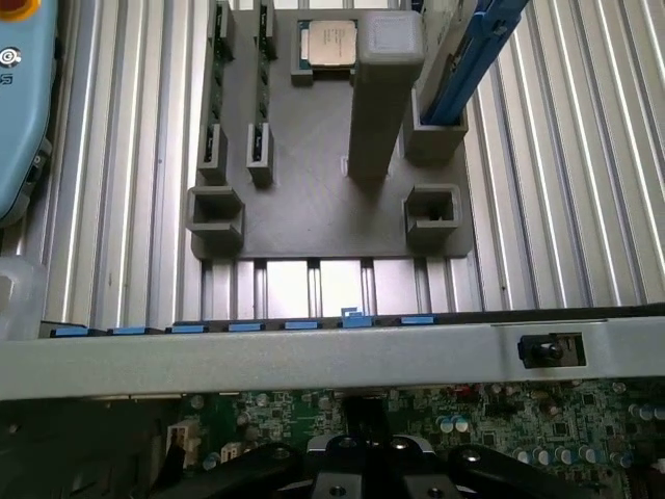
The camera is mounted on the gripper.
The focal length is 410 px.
From where this photo was taken, how far away is the case wall at pixel (312, 352)? Roughly is fine.
Answer:
Approx. 5 inches
At what distance from the camera does the spot at pixel (322, 270) appear? Roughly is fine.
Answer:
Approx. 12 inches
Depth reading at the spot at pixel (82, 221)? Roughly is fine.
Answer:
Approx. 12 inches
Estimate the camera's range to the spot at pixel (652, 209). Roughly is fine.
Answer:
Approx. 12 inches
Range to the spot at pixel (175, 189)? Roughly is fine.
Answer:
Approx. 12 inches
Which is farther out, the spot at pixel (450, 347) or the spot at pixel (174, 44)?
Answer:
The spot at pixel (174, 44)
I'd like the distance from the camera to the spot at pixel (502, 37). Roughly is fine.
Answer:
Approx. 8 inches
